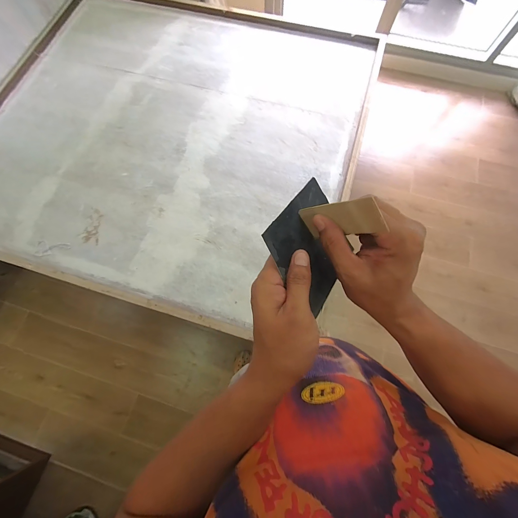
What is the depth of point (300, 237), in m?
0.281
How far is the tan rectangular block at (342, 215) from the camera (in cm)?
23.9
